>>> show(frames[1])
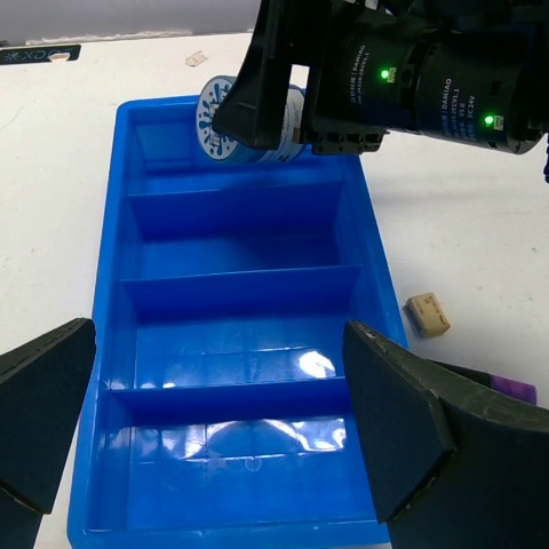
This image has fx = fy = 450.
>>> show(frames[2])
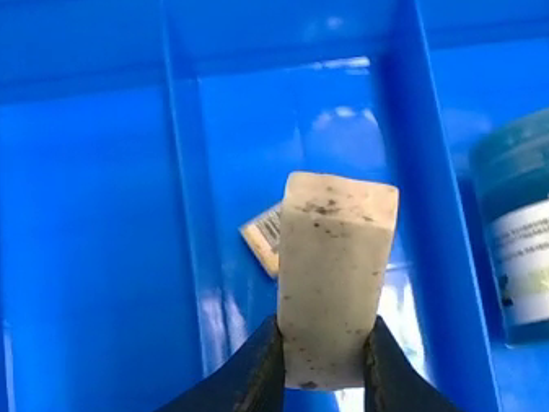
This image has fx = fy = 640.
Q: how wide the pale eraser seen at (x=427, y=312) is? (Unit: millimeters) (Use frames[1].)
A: 25
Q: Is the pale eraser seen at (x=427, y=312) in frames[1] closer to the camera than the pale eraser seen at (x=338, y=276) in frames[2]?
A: nope
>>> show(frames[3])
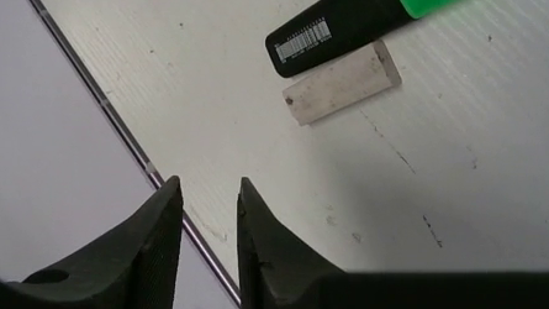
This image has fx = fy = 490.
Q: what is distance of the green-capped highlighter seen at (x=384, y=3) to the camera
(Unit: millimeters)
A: 191
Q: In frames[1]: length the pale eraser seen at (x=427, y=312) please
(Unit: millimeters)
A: 36
